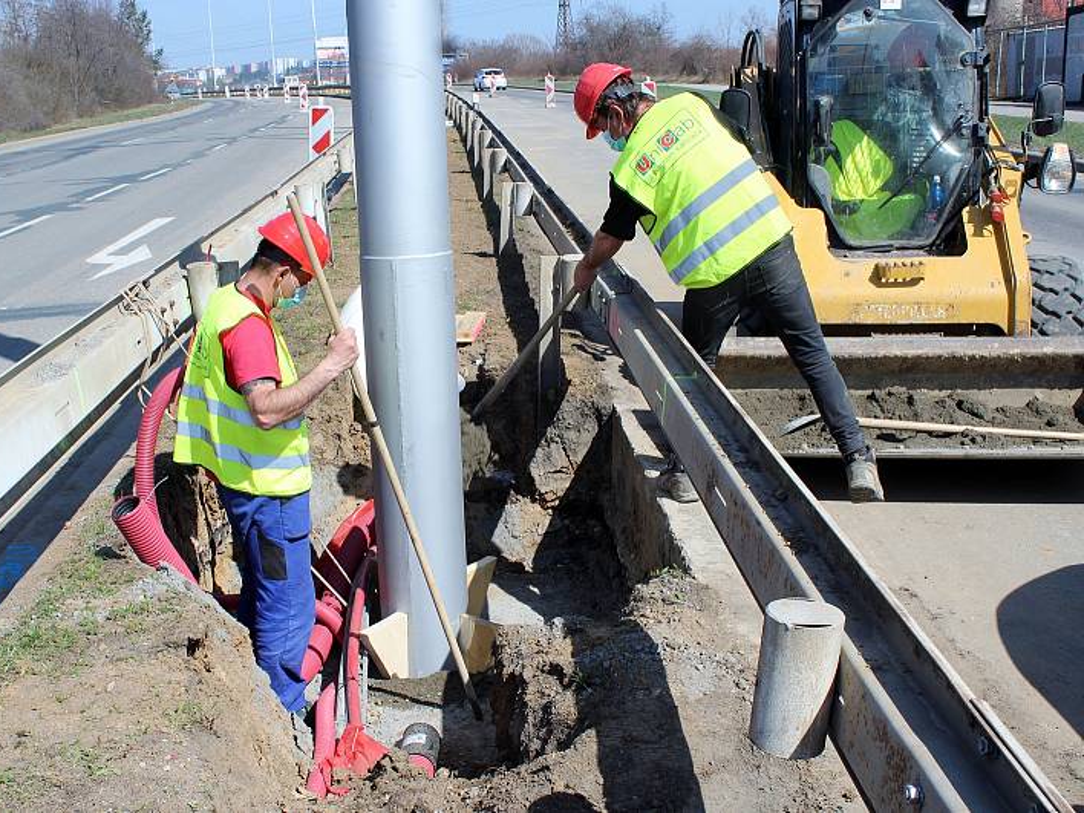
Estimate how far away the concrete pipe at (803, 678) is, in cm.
216.6
